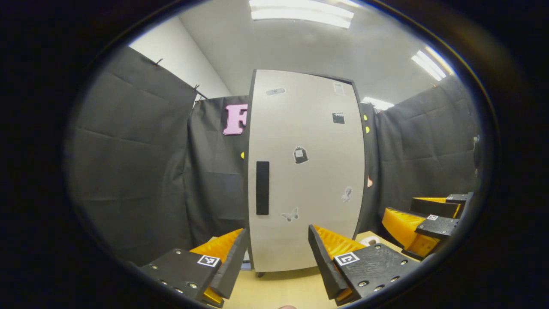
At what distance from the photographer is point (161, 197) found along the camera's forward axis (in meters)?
0.742

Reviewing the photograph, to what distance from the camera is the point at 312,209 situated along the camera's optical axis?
404 millimetres

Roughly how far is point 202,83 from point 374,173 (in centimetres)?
260.1

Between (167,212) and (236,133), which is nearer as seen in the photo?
(167,212)

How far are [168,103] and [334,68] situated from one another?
2.374 m

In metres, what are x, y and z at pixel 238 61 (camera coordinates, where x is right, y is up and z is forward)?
(-0.623, 1.890, 1.779)

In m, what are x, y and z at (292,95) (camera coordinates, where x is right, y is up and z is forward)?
(0.065, 0.248, 0.442)

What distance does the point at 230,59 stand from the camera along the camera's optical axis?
173.2cm

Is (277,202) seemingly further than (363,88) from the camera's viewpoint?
No

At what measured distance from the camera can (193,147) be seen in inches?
41.65

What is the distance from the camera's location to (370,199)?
93.4cm

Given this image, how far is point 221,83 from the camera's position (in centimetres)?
224.9

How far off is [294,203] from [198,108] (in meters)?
1.392

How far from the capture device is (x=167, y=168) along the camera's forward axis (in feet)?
2.809

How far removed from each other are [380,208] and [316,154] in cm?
104.6

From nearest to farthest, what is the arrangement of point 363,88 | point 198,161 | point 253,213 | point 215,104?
1. point 253,213
2. point 198,161
3. point 215,104
4. point 363,88

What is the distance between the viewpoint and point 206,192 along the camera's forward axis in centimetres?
100.8

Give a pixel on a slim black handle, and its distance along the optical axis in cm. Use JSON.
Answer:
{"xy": [262, 188], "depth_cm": 40.3}
